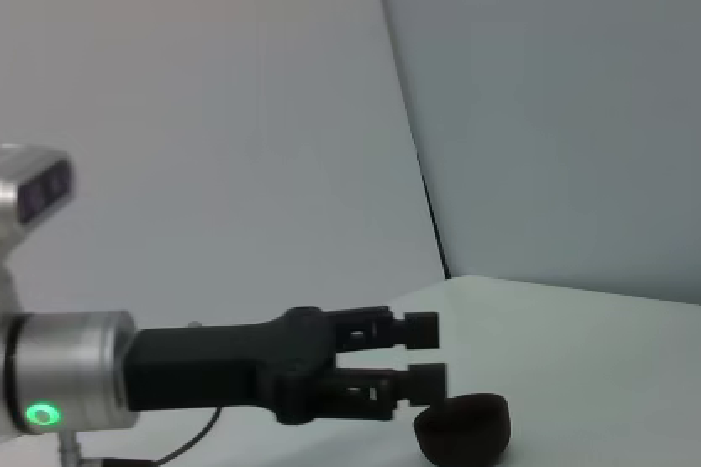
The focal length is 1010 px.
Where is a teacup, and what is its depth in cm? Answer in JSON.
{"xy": [463, 434], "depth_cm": 51.0}
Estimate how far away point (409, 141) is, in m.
0.940
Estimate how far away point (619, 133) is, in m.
0.732
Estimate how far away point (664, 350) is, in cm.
63.9
